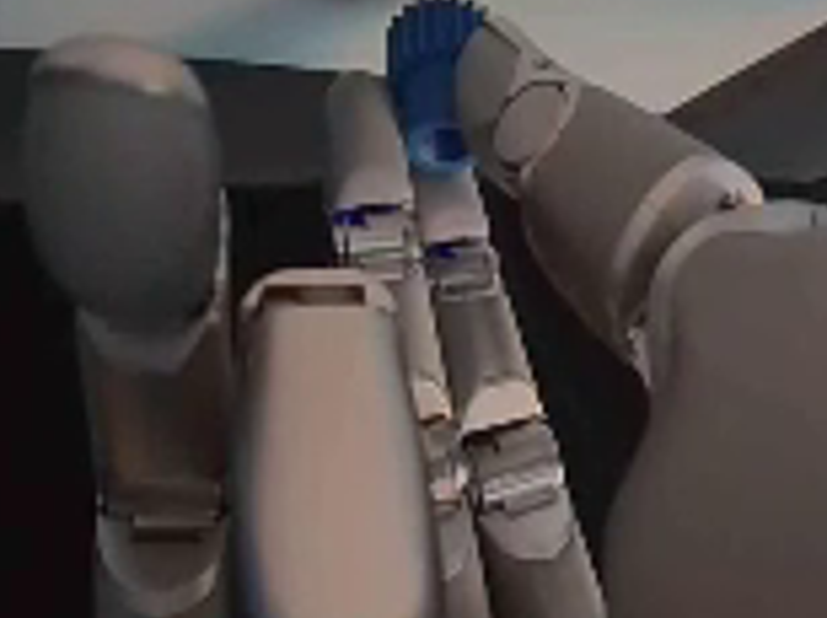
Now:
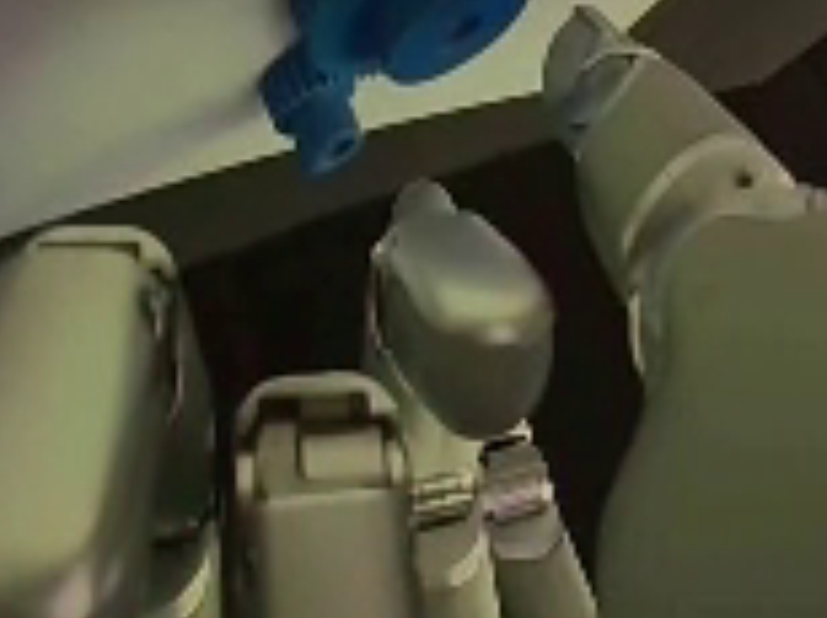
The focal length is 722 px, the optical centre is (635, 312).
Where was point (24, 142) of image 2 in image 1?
out of view
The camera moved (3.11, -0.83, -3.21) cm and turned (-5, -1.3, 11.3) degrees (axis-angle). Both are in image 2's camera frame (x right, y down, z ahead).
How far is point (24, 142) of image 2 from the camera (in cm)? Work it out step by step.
Match in image 1: out of view, so can't triangulate
Estimated depth ≈ 10.8 cm
